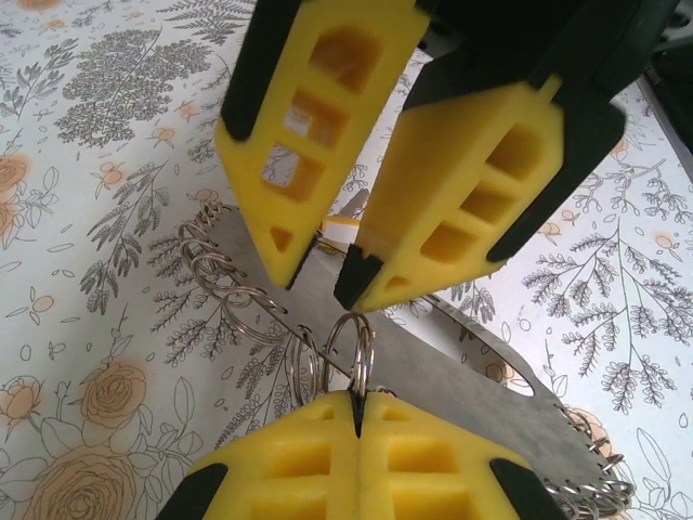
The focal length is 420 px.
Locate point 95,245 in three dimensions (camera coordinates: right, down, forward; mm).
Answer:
(-138, -8, 228)

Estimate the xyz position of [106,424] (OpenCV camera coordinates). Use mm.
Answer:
(-102, 68, 174)

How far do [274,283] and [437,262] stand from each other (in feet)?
0.121

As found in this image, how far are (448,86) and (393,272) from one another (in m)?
0.047

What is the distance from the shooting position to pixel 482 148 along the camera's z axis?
8.1cm

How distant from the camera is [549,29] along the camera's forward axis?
0.074 metres

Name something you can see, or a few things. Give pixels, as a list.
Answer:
- keyring (455, 379)

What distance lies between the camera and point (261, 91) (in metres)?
0.071

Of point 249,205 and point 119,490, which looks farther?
point 119,490

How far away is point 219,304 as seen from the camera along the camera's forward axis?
8.22 inches

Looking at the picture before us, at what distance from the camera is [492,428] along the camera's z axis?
0.174 metres

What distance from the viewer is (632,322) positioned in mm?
211

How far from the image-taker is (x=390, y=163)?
115mm

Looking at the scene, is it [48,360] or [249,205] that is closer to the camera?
[249,205]

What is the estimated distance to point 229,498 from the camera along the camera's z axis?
56 millimetres

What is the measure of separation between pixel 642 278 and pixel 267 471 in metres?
0.236

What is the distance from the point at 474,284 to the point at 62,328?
204 mm

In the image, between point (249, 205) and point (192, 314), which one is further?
point (192, 314)
